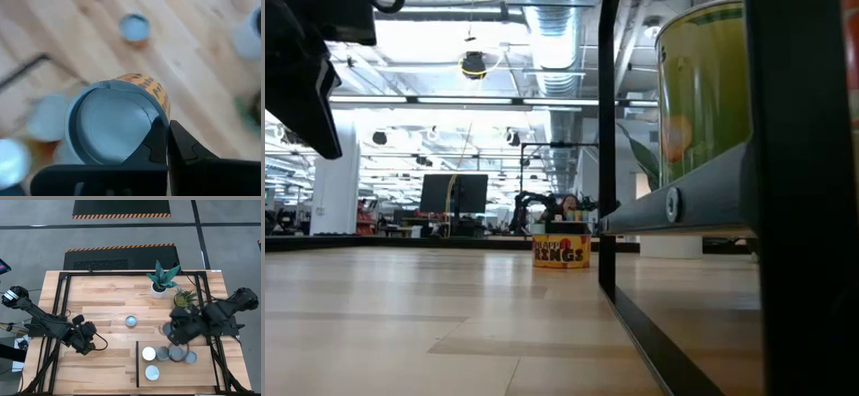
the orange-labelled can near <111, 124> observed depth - 12 cm
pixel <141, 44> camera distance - 40 cm
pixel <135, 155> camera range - 6 cm
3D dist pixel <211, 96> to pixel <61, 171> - 39 cm
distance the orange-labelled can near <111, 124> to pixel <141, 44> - 31 cm
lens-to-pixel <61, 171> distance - 4 cm
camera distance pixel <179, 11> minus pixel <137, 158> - 34 cm
